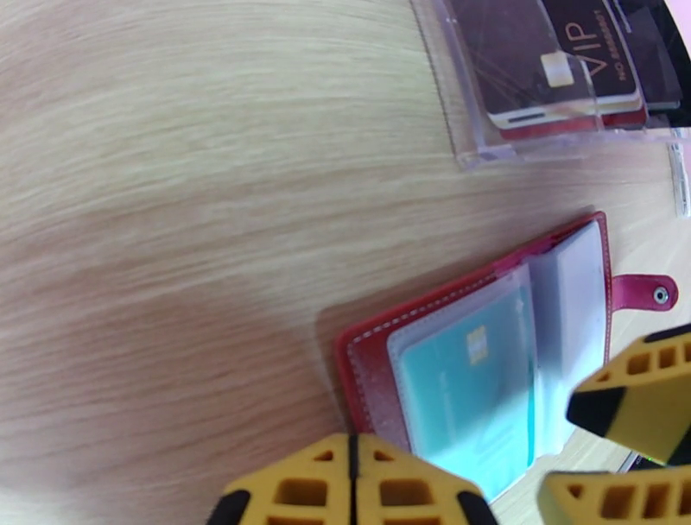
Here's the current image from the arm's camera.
Which side of the image, left or right, is farther from the black VIP card at pixel x=588, y=35?
[1] right
[2] left
[2] left
If you push the teal credit card at pixel x=464, y=380 toward the centre of the photo, on which side of it are you, left or right?
[1] left
[2] right
[2] right
An instruction says 'move ___ from the black VIP card at pixel x=588, y=35 to reach the teal credit card at pixel x=464, y=380' in the camera's view. Which word would make it wrong, right or left?
[1] right
[2] left
[1] right
